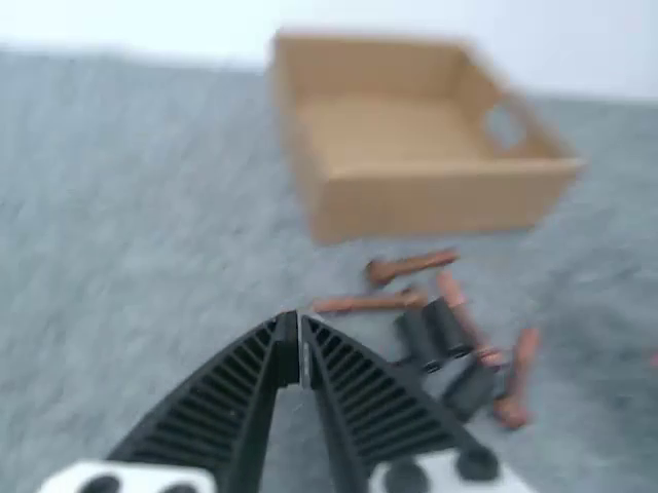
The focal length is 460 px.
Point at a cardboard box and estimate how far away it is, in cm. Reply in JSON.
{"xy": [407, 143], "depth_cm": 42.4}
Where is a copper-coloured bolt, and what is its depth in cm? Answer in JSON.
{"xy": [380, 271], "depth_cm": 30.0}
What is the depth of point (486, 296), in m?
0.32
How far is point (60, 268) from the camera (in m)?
0.28
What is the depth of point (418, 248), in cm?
34.2
